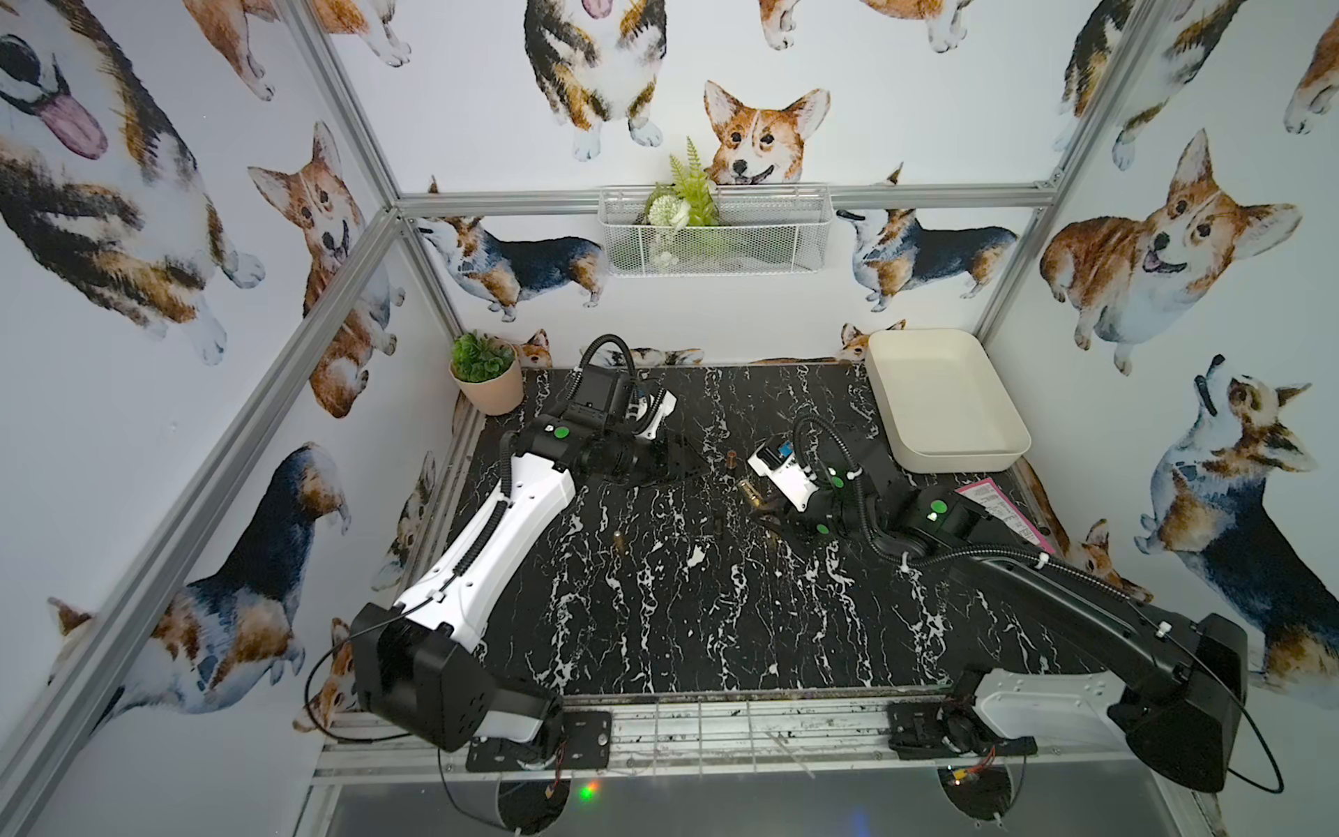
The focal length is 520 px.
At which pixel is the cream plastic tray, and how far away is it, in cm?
(953, 429), 76.9 cm
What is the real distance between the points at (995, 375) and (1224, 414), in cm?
44.5
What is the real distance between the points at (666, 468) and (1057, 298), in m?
0.842
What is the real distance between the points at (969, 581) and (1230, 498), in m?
0.460
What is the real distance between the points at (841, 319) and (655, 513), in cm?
58.7
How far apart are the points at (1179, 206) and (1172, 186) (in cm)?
3.2
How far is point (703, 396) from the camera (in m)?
1.188
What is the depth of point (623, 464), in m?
0.644
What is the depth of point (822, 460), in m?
0.568
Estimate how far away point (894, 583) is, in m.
0.905
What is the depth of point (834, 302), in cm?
114.1
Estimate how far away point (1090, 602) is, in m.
0.448
